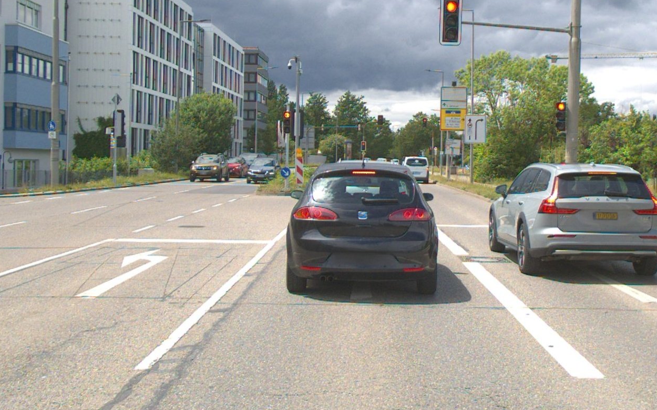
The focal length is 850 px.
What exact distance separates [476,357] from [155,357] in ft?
8.16

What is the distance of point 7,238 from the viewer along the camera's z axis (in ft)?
53.9

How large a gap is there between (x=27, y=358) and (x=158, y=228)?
1175cm

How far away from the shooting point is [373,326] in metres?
7.84

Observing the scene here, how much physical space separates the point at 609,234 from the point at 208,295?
4.95m

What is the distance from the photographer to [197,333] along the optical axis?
7511 mm

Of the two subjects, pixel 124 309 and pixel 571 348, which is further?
pixel 124 309

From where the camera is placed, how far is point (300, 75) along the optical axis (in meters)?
42.4

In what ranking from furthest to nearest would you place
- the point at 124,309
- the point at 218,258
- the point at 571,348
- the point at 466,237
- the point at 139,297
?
the point at 466,237
the point at 218,258
the point at 139,297
the point at 124,309
the point at 571,348

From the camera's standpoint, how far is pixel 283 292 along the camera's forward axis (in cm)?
980

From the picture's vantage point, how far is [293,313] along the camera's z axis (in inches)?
332

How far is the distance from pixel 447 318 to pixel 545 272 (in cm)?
391

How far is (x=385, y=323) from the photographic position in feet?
26.6

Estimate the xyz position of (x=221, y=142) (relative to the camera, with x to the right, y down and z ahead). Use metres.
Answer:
(-8.03, -4.54, 64.37)

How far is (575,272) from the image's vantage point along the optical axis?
11.5 meters

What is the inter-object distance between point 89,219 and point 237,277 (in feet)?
37.5

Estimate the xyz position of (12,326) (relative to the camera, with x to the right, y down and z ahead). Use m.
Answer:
(-2.84, 1.04, 7.90)

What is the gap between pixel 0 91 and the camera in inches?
2285

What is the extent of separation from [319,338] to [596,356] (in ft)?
7.56

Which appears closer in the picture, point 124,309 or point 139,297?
point 124,309

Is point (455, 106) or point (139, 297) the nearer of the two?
point (139, 297)

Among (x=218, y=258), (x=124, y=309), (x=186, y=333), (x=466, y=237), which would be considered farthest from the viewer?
(x=466, y=237)

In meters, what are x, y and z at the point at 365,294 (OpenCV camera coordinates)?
(0.42, 0.96, 9.63)
